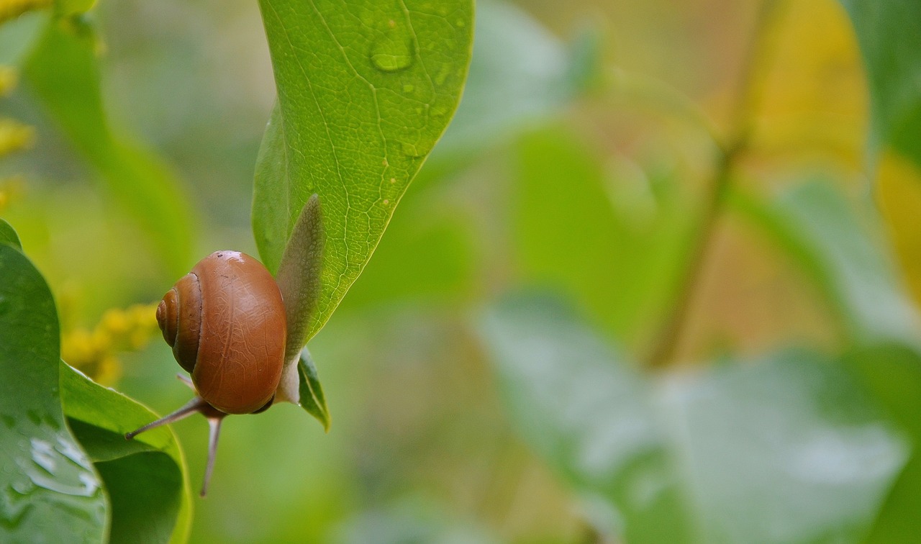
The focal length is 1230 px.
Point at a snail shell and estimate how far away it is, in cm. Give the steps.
Pixel: (227, 330)
Edge pixels: (212, 253), (245, 411)
Apparent size = sqrt((245 - 212)**2 + (411 - 253)**2) = 161 px
True size ~ 2.0 cm
Depth = focal length * true size / apparent size = 1230 * 2.0 / 161 = 15.3 cm
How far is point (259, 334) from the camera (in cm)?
15.2
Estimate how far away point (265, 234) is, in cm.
14.3
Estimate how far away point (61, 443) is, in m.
0.13
